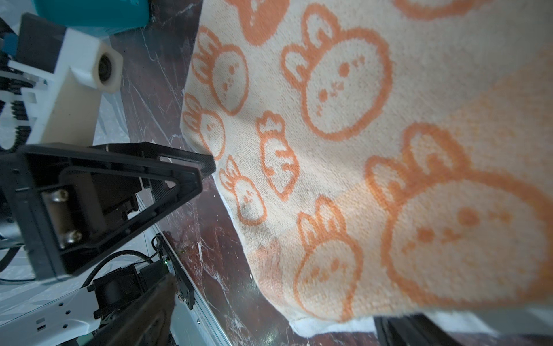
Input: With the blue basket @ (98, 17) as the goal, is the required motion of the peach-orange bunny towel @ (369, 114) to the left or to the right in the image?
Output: left
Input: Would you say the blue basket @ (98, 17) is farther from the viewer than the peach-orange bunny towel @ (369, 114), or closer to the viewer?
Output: farther
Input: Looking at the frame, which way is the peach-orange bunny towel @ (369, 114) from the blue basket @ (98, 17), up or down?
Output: down
